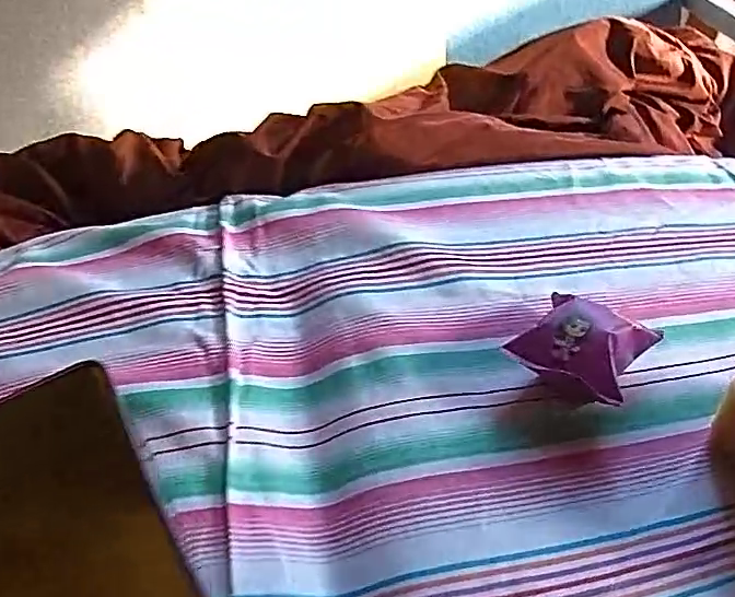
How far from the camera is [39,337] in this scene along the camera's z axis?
0.327 meters

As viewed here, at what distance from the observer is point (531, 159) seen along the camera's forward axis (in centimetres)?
43.4

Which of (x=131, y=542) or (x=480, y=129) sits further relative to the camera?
(x=480, y=129)

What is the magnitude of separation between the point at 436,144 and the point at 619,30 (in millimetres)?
282

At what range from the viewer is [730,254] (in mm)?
357

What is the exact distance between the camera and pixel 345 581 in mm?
227

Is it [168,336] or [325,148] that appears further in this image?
[325,148]

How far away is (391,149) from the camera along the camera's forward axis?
16.25 inches

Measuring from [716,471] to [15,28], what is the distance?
2.957 feet

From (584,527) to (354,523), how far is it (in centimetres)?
8.7

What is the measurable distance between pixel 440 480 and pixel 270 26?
73.3 cm

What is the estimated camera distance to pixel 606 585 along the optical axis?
21.0cm

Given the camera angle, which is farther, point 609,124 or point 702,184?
point 609,124

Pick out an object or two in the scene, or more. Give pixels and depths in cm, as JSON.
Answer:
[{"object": "striped tablecloth", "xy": [493, 583], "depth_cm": 21.3}, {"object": "gold tin", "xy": [1, 506], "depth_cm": 24.7}]

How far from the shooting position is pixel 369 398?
0.280 metres

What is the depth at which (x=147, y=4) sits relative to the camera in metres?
0.775

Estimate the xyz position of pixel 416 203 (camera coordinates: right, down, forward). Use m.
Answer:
(0.027, -0.055, 0.388)

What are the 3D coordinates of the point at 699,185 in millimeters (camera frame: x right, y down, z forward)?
(219, -85, 411)
